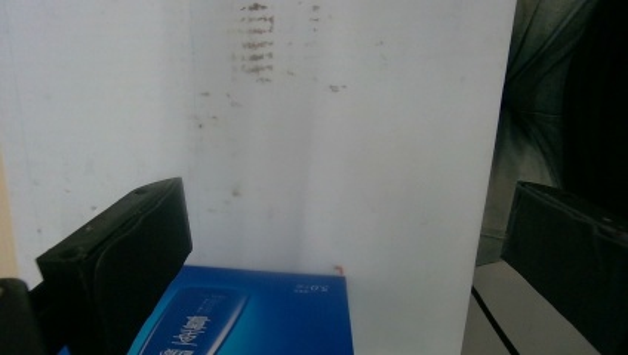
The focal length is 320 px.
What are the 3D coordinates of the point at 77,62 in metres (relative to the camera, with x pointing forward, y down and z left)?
(0.311, -0.113, 0.231)

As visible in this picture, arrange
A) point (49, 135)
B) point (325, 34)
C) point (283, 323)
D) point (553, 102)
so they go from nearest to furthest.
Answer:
point (283, 323) < point (325, 34) < point (49, 135) < point (553, 102)

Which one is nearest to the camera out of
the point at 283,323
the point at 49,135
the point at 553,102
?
the point at 283,323

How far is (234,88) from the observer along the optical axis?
31.2cm

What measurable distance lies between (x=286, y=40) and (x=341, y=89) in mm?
69

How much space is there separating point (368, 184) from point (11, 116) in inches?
14.49

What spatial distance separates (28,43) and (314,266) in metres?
0.359

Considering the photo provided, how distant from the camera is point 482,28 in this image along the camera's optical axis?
0.974 feet

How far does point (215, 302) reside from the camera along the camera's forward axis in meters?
0.282

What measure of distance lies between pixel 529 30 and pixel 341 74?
290mm

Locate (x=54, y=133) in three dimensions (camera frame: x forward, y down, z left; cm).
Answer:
(32.6, -4.5, 26.6)

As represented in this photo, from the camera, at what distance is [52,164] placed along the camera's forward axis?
332 millimetres

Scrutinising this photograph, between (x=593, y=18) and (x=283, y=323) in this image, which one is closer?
(x=283, y=323)

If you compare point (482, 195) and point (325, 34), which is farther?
point (482, 195)

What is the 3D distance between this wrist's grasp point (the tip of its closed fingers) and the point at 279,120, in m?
0.218

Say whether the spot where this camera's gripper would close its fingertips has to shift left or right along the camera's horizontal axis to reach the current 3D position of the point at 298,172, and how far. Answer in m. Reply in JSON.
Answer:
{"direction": "left", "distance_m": 0.026}

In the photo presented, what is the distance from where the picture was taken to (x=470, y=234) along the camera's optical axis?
0.335 meters

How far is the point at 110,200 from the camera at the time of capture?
13.32 inches

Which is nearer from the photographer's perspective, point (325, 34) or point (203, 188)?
point (325, 34)

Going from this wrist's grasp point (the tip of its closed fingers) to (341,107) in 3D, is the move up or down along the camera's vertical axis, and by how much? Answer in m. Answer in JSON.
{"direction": "up", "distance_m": 0.076}

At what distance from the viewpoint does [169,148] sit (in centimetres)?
32.5

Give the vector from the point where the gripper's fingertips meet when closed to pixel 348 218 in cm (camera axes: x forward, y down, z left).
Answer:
(22.1, 3.4, -2.6)

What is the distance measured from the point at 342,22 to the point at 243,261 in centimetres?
26.1

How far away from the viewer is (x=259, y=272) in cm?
34.4

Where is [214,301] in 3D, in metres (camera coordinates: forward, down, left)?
(0.286, 0.110, 0.089)

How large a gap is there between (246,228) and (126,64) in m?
0.200

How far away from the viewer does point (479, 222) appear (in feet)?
1.091
